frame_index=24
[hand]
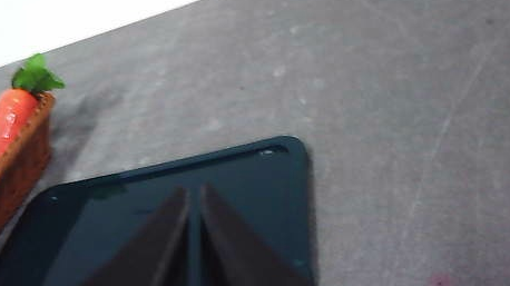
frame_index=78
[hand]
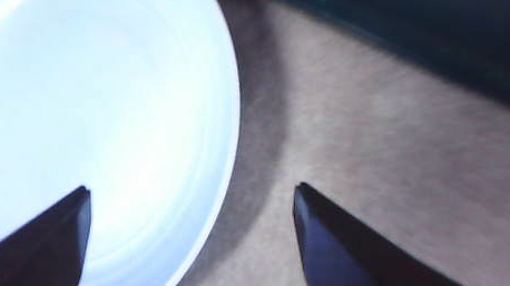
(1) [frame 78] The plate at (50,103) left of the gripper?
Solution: yes
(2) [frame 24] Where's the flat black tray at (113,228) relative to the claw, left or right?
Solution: left
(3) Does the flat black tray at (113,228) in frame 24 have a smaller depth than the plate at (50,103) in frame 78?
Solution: no
